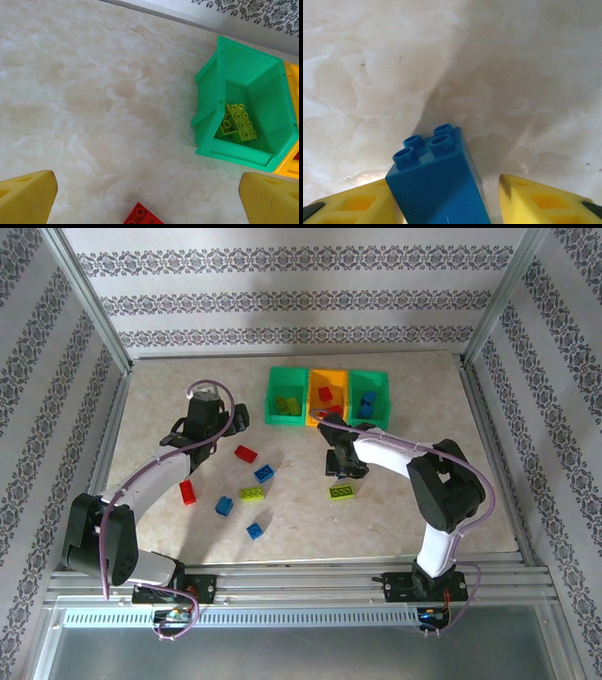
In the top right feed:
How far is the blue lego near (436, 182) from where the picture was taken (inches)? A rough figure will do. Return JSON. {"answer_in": 3}
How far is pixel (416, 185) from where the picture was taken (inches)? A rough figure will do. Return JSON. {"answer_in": 3}
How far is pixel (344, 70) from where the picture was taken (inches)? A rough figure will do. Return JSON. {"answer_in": 4}
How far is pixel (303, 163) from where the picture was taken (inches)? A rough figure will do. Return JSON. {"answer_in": 4}
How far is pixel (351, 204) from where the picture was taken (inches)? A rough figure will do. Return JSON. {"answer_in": 3}
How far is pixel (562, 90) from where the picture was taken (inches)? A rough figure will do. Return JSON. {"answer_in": 4}
